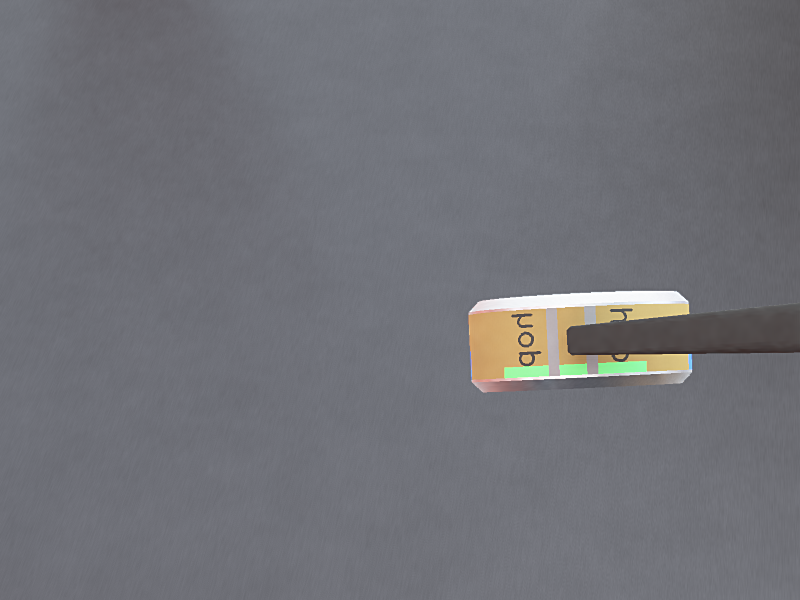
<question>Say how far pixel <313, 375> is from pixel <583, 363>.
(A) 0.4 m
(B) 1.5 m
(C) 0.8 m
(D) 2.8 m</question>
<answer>(B)</answer>
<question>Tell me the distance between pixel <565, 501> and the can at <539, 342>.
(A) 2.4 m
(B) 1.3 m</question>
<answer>(B)</answer>
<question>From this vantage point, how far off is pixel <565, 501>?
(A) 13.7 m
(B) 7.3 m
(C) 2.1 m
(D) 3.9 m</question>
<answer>(C)</answer>
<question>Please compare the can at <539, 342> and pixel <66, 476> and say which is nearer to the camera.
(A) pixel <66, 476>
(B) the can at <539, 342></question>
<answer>(B)</answer>
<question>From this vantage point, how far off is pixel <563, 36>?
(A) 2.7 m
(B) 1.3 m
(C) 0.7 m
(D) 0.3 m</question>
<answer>(A)</answer>
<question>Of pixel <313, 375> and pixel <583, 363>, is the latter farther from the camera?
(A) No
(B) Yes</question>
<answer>(A)</answer>
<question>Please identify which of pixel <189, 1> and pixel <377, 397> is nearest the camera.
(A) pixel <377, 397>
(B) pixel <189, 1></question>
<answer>(A)</answer>
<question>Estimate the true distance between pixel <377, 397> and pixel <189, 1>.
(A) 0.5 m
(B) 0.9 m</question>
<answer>(B)</answer>
